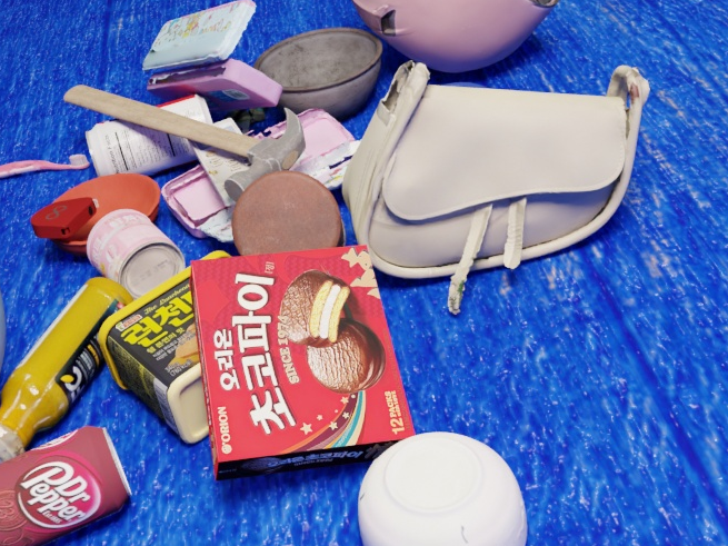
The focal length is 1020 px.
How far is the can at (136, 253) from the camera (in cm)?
92.7
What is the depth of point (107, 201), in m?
1.003
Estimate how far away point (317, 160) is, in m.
0.973
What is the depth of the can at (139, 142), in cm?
110.6
